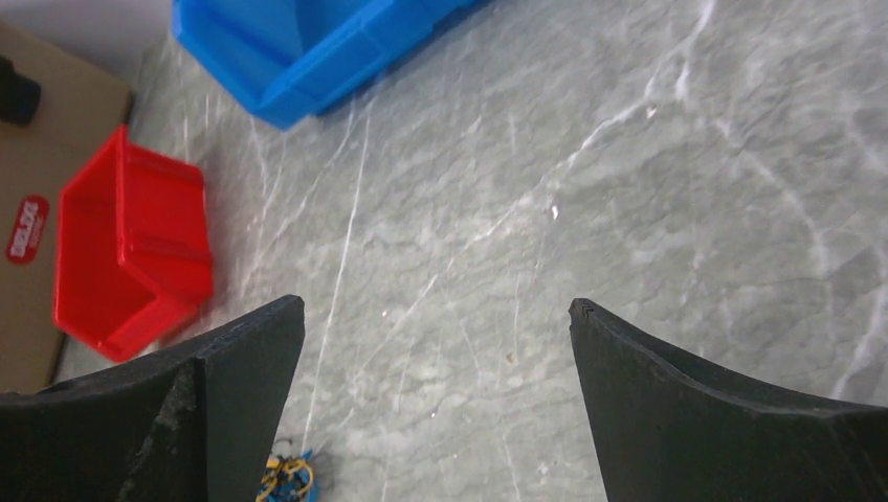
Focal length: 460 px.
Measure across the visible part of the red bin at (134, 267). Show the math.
True size ~ 14.3 cm
Edge pixels: (58, 240), (208, 249)
Apparent size = sqrt((208 - 58)**2 + (249 - 240)**2) = 150 px
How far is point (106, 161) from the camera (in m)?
0.421
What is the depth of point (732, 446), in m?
0.062
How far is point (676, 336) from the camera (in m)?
0.211
